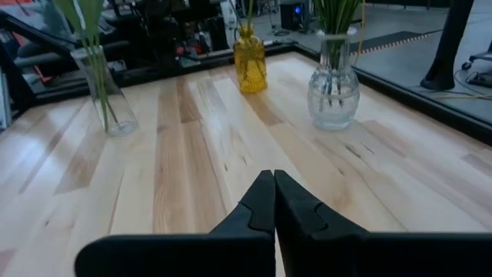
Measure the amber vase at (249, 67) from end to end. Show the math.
Physical span ≈ 13.1 cm
Edges: (246, 26), (252, 92)
Span in pixels = √((252 − 246)² + (92 − 26)²) = 66 px
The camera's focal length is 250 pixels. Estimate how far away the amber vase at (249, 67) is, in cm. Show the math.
Depth = focal length × physical span ÷ span in pixels = 250 × 13.1 ÷ 66 = 49.6 cm
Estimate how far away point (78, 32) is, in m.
0.35
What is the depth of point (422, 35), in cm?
358.7
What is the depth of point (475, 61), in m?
2.55
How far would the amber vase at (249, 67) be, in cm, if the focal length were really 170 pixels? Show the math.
Depth = focal length × physical span ÷ span in pixels = 170 × 13.1 ÷ 66 = 33.7 cm
